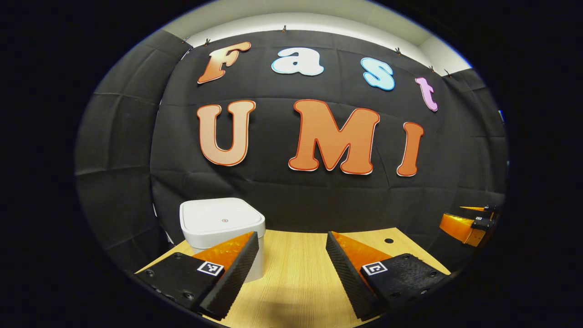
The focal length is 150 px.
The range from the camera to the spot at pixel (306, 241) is 60.0 centimetres.
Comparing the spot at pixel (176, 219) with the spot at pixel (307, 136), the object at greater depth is the spot at pixel (176, 219).
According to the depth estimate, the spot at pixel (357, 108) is 49.9 centimetres from the camera.
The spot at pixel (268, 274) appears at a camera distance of 36.8 centimetres.
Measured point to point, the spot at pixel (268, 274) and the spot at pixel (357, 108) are 78.4 centimetres apart.
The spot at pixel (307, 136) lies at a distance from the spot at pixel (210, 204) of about 42.8 centimetres.
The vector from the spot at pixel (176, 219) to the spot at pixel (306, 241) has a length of 77.6 centimetres.
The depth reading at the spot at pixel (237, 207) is 38.1 centimetres.
